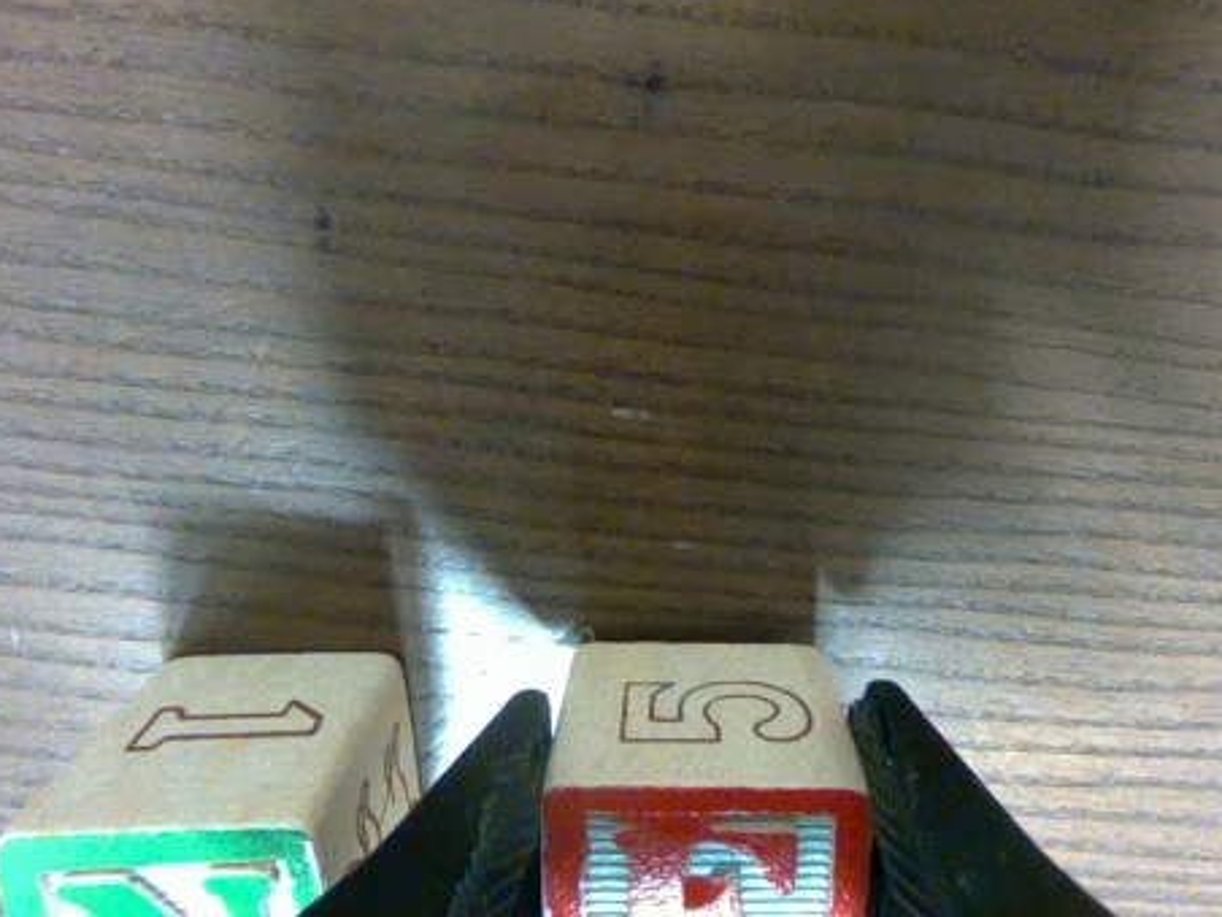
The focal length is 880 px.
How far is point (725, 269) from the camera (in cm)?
9.7
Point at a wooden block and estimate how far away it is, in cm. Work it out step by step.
Position in the image: (709, 812)
Edge pixels: (547, 780), (863, 780)
Apparent span = 863 − 547 = 316 px
Physical span ≈ 2.8 cm
Depth = focal length × physical span ÷ apparent span = 880 × 2.8 ÷ 316 = 7.8 cm
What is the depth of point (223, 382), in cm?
9.8
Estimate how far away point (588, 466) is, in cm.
10.3
